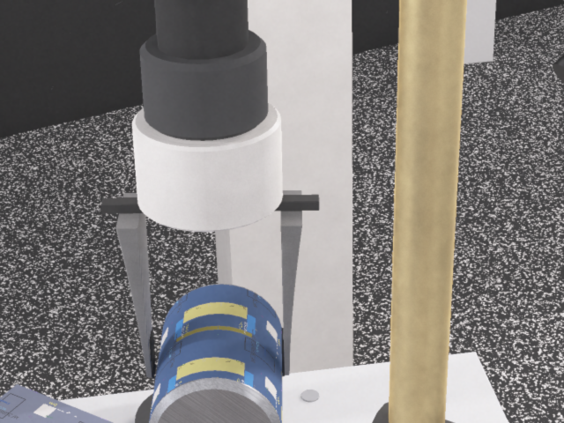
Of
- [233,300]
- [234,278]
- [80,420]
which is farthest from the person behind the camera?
[234,278]

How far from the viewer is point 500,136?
3525mm

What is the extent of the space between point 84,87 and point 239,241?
1347mm

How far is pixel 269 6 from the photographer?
2210 mm

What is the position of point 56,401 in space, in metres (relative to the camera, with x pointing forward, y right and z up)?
(1.272, -0.203, -0.171)

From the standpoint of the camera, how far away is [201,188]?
2.378 feet

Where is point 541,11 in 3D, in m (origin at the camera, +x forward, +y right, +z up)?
(4.208, 0.773, 0.597)

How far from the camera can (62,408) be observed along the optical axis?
1.263 meters

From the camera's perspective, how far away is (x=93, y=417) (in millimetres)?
1251

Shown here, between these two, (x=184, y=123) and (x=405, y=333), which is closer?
(x=184, y=123)

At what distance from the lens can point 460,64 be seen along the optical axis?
88.2cm

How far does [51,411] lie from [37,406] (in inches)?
0.63

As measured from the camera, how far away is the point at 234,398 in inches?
30.15

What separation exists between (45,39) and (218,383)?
2866mm

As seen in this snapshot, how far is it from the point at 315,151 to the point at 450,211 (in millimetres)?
1425

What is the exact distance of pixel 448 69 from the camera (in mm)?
876

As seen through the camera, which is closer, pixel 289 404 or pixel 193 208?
pixel 193 208
